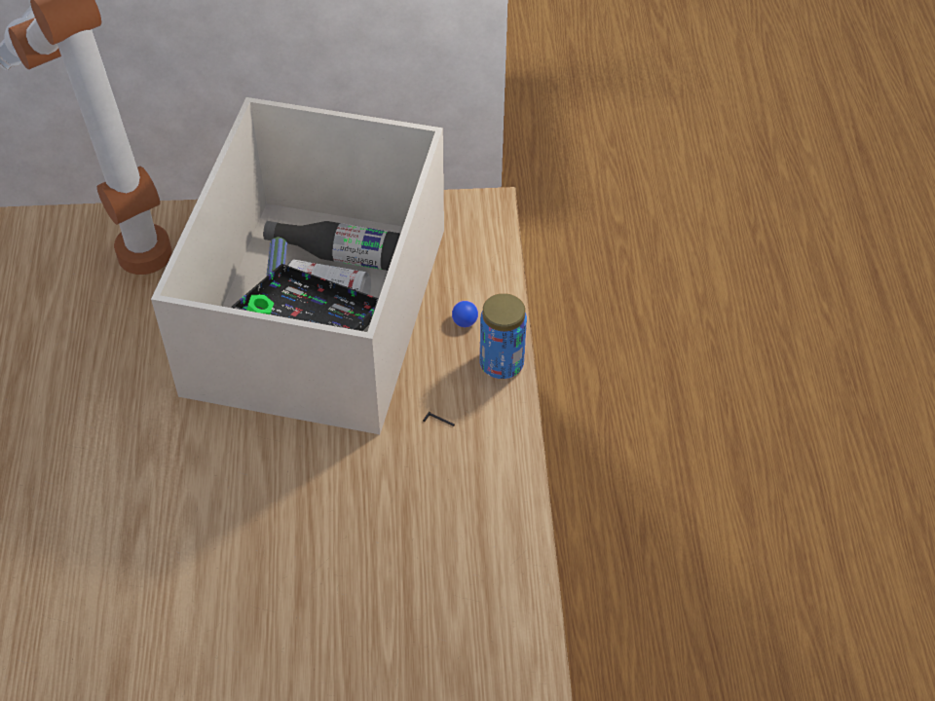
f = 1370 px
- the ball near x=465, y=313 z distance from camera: 202 cm.
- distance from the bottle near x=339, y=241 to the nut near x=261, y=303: 23 cm.
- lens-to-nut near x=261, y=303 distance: 189 cm.
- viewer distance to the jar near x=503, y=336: 190 cm.
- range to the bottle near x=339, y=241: 207 cm.
